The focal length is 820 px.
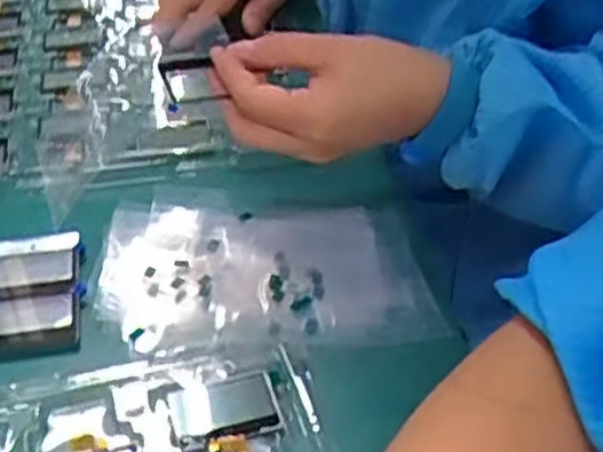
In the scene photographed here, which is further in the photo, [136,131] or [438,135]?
[136,131]

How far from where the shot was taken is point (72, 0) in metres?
0.630

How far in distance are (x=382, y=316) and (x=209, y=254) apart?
9.6 cm

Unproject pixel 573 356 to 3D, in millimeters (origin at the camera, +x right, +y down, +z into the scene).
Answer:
(93, 45, 291)

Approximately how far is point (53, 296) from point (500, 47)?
10.25 inches

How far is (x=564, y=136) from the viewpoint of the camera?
411 mm

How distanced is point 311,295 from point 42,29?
33.1 cm

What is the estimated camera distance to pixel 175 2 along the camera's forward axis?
59.9 centimetres

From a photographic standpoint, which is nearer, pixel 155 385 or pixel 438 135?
pixel 155 385

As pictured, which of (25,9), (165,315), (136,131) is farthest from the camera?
(25,9)

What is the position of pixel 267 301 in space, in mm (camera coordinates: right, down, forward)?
(-17, 38, 412)

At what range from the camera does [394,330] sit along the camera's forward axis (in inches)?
16.06

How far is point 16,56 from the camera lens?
575mm

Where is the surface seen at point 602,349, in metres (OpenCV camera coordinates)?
(0.101, 0.041, 0.285)

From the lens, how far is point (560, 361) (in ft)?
0.965

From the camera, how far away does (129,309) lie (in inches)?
16.18

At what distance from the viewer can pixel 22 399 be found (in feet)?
1.191

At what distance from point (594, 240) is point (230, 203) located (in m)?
0.205

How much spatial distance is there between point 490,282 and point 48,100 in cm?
33.2

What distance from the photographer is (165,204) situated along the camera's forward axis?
1.496 ft

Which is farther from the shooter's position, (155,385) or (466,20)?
(466,20)

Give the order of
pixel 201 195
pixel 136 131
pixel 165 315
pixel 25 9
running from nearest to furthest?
pixel 165 315 < pixel 201 195 < pixel 136 131 < pixel 25 9

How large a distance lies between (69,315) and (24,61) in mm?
249
